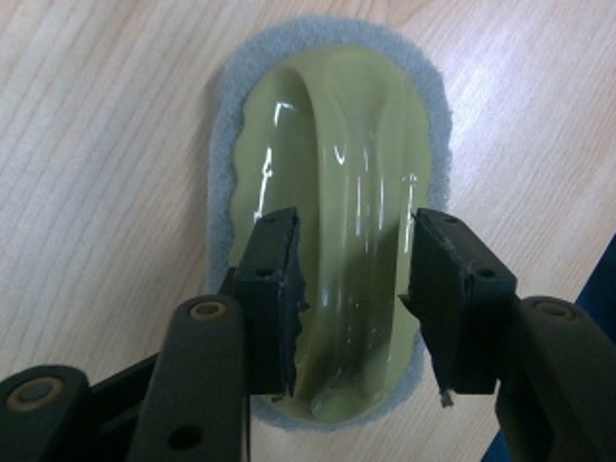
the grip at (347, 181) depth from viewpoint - 99 millimetres
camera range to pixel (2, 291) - 145 millimetres
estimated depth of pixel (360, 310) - 103 millimetres
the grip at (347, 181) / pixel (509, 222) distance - 96 millimetres
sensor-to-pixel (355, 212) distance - 99 millimetres
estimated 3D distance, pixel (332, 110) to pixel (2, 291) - 130 millimetres
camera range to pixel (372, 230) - 101 millimetres
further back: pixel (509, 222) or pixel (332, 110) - pixel (509, 222)
